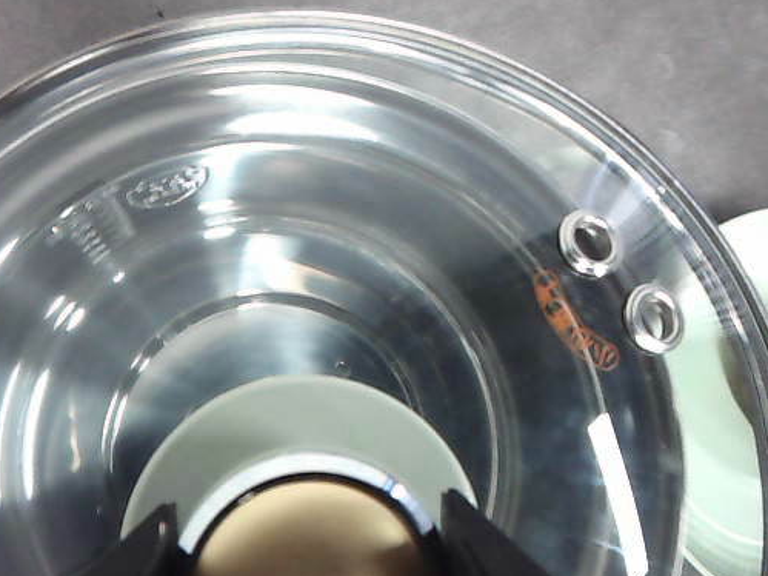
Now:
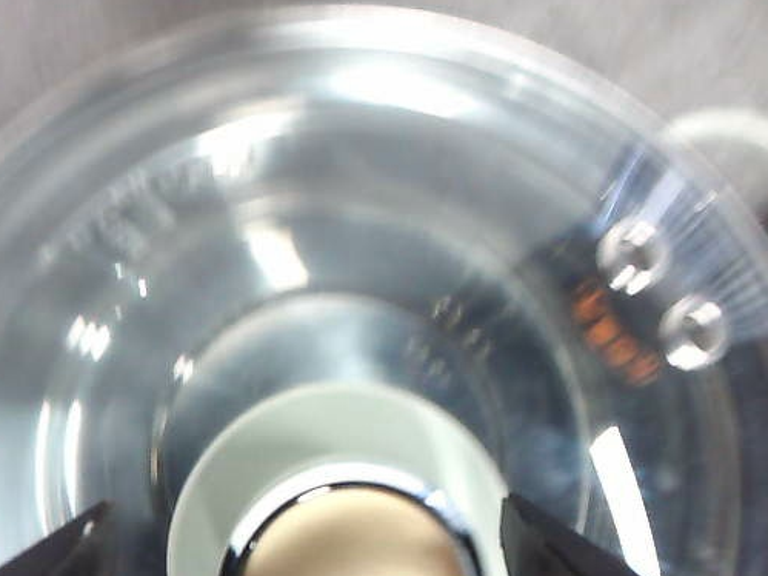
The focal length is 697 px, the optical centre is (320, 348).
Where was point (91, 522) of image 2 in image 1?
on the gripper
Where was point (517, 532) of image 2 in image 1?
on the gripper
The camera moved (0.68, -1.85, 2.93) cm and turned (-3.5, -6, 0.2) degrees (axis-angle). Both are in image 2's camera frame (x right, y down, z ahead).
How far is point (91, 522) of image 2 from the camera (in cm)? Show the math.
In image 1: it moves with the camera, so can't triangulate
Depth ≈ 11.3 cm
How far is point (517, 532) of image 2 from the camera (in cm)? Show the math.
In image 1: it moves with the camera, so can't triangulate
Depth ≈ 11.5 cm
